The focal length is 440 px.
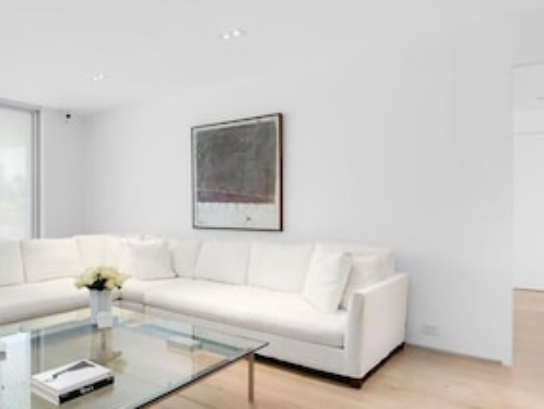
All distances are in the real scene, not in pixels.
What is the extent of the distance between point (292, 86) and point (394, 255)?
179 cm

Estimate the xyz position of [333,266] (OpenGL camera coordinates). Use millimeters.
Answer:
(393, -451, -3335)

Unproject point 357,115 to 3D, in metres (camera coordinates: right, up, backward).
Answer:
(0.68, 0.78, -3.99)

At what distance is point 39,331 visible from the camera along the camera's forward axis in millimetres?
2666

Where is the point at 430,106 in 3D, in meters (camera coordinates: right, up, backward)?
(1.18, 0.78, -3.70)

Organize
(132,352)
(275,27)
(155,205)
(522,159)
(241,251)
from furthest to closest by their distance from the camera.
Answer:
(522,159) → (155,205) → (241,251) → (275,27) → (132,352)

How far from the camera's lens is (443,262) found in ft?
12.0

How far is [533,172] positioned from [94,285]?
19.3 ft

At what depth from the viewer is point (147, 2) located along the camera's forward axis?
270cm

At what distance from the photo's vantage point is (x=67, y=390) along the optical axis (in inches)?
70.8

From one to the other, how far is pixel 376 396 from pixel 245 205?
228cm

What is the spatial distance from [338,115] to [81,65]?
2.43 metres

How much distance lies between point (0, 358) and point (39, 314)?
112 centimetres

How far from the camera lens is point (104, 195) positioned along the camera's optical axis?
18.7 ft

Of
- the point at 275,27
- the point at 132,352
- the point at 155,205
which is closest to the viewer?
the point at 132,352

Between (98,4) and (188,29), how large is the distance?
2.33ft

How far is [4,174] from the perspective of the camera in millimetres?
5017

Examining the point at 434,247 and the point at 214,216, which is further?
the point at 214,216

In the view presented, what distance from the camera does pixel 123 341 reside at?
258cm

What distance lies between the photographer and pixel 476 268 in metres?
3.55

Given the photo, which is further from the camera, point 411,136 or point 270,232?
point 270,232

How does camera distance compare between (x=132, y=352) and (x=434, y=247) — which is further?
(x=434, y=247)

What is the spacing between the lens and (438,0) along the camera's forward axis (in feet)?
9.85
